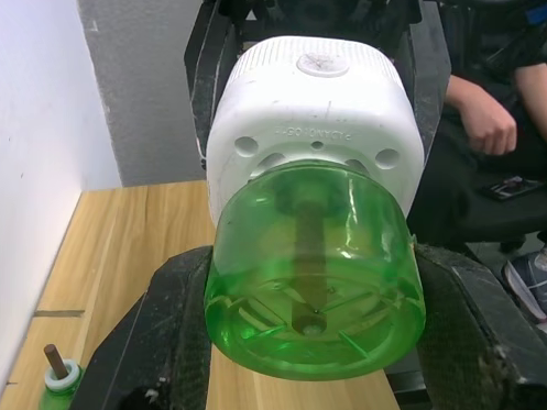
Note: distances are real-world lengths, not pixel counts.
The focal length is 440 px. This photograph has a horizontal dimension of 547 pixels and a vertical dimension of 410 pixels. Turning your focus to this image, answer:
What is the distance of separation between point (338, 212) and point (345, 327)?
21 millimetres

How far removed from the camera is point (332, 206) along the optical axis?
0.264 ft

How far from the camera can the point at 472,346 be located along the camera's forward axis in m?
0.065

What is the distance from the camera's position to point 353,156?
94 mm

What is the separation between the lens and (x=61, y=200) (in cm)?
48.4

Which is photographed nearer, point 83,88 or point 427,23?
point 427,23

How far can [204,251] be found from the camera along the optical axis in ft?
0.304

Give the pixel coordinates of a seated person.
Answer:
(516, 125)

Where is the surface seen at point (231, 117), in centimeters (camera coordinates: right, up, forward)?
(-0.9, 1.9, 9.3)

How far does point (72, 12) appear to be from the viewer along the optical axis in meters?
0.599

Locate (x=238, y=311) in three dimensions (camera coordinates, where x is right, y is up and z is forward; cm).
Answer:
(-0.7, -1.9, 7.8)

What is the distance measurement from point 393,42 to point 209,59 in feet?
0.208

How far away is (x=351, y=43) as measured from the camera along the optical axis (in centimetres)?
11.5

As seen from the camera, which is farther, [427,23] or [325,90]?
[427,23]

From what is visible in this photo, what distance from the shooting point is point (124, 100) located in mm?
708

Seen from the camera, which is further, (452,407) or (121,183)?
(121,183)

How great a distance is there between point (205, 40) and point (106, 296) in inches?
12.75

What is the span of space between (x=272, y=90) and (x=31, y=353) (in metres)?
0.345
